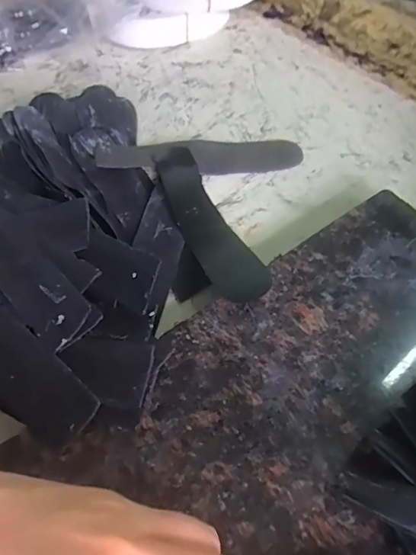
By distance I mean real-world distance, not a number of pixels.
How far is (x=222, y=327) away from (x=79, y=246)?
0.109 meters

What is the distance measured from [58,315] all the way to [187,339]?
0.078 metres

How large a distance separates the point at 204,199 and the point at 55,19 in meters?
0.289

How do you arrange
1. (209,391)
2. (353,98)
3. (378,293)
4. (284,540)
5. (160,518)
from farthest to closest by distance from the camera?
(353,98) > (378,293) > (209,391) > (284,540) > (160,518)

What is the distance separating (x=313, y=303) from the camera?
10.90 inches

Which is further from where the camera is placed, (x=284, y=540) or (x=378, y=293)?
(x=378, y=293)

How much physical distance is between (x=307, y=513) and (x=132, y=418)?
0.099m

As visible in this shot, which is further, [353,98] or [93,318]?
[353,98]

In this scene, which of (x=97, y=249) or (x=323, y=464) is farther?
(x=97, y=249)

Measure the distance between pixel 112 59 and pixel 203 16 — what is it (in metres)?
0.108

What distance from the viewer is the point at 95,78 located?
1.540ft

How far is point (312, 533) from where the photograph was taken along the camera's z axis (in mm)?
210

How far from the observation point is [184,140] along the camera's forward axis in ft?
1.296

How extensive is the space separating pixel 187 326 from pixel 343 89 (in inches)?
11.98

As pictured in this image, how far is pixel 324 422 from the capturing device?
0.779 feet

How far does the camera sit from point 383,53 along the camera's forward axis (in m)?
0.445

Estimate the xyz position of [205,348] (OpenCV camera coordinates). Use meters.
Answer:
(-0.002, 0.042, 0.263)

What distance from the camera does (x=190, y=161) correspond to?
37.7 cm

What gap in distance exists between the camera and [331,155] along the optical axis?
1.248 ft

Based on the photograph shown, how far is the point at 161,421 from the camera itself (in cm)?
24.0

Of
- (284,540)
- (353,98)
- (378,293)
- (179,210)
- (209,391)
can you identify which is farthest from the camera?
(353,98)

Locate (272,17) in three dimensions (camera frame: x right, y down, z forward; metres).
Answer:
(0.074, -0.299, 0.508)

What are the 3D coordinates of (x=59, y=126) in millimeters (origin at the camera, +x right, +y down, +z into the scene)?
(-135, -137, 401)
